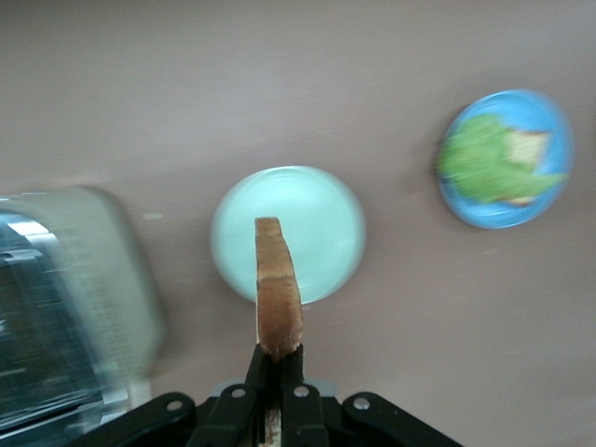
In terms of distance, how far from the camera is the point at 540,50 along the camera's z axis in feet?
1.729

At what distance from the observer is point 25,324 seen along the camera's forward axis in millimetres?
338

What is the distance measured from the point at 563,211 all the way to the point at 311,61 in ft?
1.539

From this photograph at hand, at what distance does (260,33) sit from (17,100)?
0.316 m

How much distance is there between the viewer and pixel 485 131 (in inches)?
19.25

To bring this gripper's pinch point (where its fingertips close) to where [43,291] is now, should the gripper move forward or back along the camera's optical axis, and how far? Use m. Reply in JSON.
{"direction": "forward", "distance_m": 0.154}

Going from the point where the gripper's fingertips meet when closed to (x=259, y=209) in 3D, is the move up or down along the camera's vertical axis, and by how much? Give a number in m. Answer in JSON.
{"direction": "up", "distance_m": 0.087}

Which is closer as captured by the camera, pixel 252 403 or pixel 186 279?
pixel 252 403

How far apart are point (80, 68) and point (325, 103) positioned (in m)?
0.317

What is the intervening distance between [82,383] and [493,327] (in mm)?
595

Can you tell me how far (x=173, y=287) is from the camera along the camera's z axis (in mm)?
518

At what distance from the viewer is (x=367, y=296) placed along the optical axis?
0.563m

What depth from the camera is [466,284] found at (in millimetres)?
583

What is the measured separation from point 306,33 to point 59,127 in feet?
1.131

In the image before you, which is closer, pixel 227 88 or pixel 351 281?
pixel 227 88

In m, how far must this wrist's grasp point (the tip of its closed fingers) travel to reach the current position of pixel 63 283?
0.256

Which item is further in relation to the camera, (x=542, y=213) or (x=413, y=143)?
(x=542, y=213)

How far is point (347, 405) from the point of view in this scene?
0.109m

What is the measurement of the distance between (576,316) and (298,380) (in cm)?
69.9

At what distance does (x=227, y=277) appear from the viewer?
52.7cm

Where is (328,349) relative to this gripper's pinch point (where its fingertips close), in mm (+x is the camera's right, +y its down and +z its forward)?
(53, 132, 407)

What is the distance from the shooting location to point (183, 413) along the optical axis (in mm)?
105

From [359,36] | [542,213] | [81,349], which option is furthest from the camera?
[542,213]

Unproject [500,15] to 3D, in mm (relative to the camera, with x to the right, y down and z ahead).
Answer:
(284, -302, 510)

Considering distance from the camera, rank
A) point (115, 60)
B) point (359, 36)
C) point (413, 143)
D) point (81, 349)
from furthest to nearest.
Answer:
1. point (413, 143)
2. point (359, 36)
3. point (115, 60)
4. point (81, 349)

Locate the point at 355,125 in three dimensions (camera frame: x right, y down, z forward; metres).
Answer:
(0.077, -0.145, 0.511)

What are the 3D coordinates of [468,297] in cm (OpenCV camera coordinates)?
(27.5, 11.5, 58.8)
